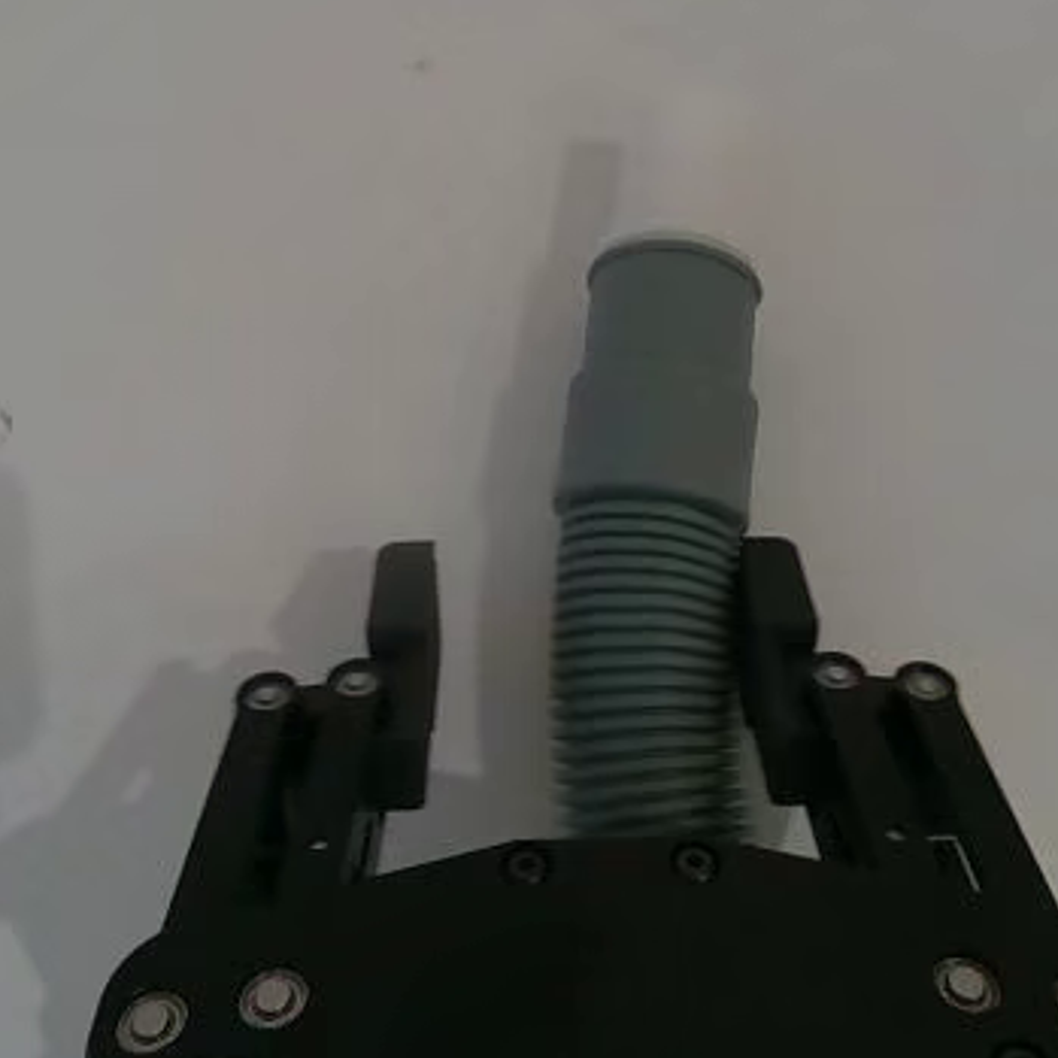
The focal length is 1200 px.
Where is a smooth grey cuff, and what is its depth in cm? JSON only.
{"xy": [668, 344], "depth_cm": 16.6}
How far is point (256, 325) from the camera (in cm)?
17.8
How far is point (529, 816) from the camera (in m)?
0.159
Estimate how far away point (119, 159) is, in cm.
18.6
